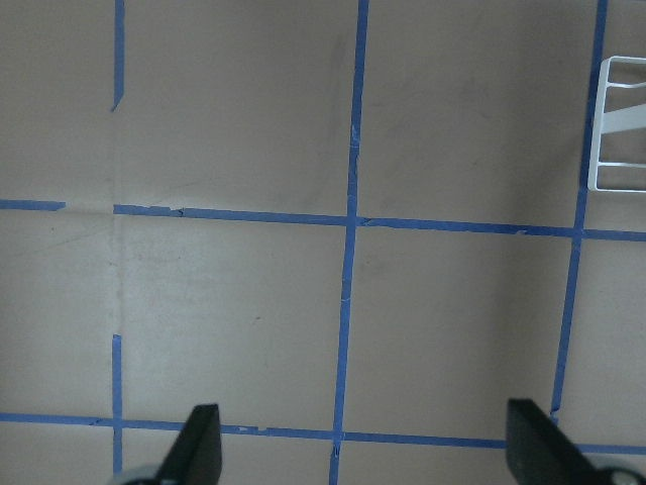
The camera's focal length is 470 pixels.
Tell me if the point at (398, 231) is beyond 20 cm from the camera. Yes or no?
Yes
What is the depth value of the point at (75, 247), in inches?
19.7 in
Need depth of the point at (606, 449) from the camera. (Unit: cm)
52.3 cm
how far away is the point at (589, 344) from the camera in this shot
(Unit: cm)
50.8 cm
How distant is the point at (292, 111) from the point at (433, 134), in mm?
146 mm
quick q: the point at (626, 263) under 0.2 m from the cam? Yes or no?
No
